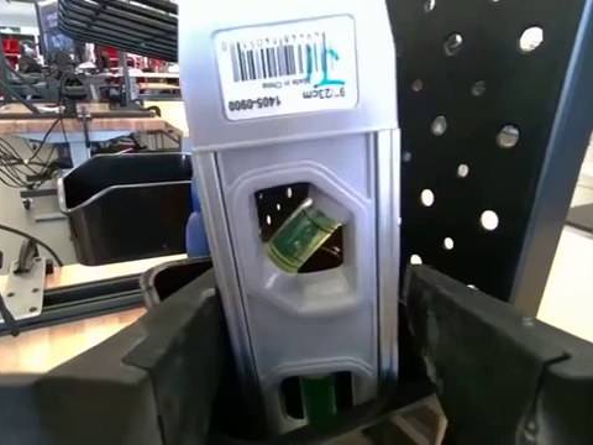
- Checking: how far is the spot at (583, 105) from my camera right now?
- Around 10.2 cm.
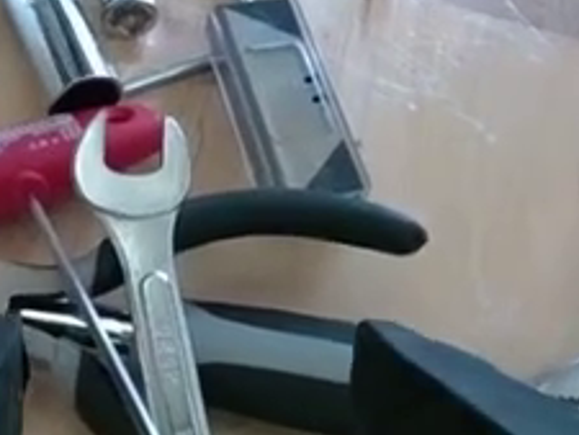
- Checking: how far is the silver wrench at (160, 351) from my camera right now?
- Around 17.6 cm.
